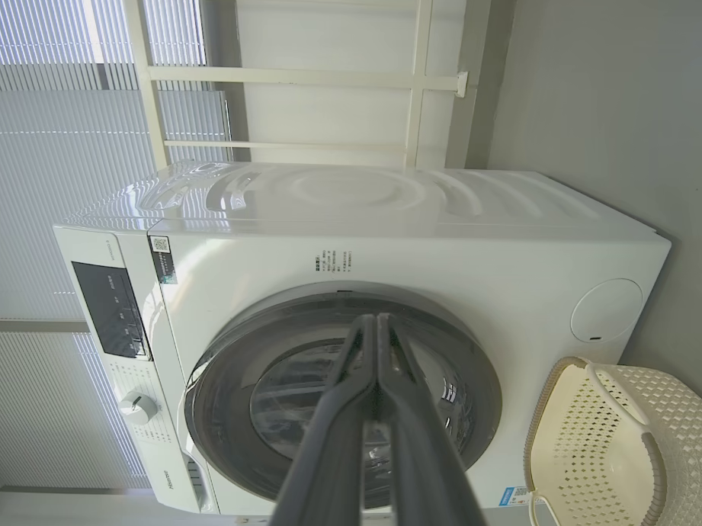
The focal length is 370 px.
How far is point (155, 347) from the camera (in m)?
0.495
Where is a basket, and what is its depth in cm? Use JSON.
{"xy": [634, 453], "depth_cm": 54.9}
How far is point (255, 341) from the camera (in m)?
0.459
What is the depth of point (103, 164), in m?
1.107
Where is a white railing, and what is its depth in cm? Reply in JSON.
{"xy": [417, 81], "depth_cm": 101.5}
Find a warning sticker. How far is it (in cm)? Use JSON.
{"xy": [515, 493], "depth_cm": 69.6}
